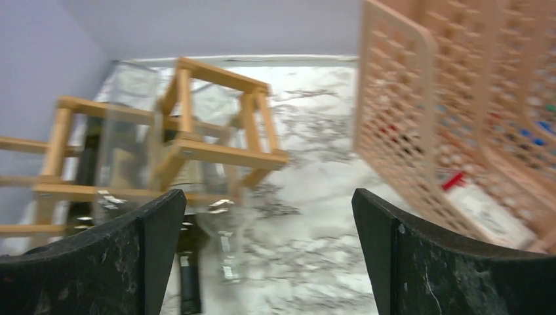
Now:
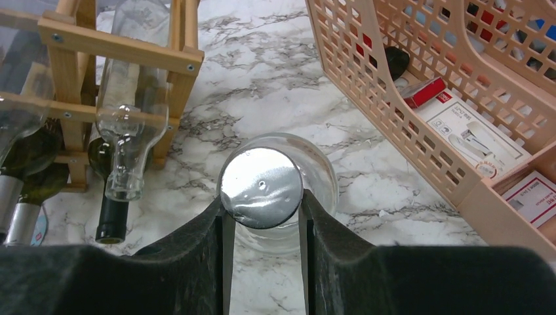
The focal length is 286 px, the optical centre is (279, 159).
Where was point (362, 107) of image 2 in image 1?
[392, 184]
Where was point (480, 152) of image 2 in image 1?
[497, 230]
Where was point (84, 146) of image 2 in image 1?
hidden
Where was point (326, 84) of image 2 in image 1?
[356, 159]
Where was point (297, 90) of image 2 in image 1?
[331, 163]
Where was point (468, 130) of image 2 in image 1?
[486, 213]
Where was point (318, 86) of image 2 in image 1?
[350, 161]
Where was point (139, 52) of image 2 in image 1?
[246, 158]
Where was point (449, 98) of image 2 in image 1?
[466, 183]
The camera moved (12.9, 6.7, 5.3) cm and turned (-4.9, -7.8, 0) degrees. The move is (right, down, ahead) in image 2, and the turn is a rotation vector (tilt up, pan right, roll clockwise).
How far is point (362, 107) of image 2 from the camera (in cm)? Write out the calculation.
Match in image 1: (392, 184)
Lens distortion: small
Corrected for the turn = (392, 184) rotated by (4.9, 7.8, 0) degrees = (439, 160)
Parallax in x = 439 − 362 = 77 px
Pixels from centre = 439 − 279 = 160 px
Depth = (focal length × move right − pixels from centre × move ahead) / parallax = (286 × 12.9 − 160 × 5.3) / 77 = (3689.4 − 848) / 77 = 2841.4 / 77 = 36.9 cm
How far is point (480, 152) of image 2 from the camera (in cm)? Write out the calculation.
Match in image 1: (497, 230)
Lens distortion: small
Corrected for the turn = (497, 230) rotated by (4.9, 7.8, 0) degrees = (561, 212)
Parallax in x = 561 − 480 = 81 px
Pixels from centre = 561 − 279 = 282 px
Depth = (focal length × move right − pixels from centre × move ahead) / parallax = (286 × 12.9 − 282 × 5.3) / 81 = (3689.4 − 1494.6) / 81 = 2194.8 / 81 = 27.1 cm
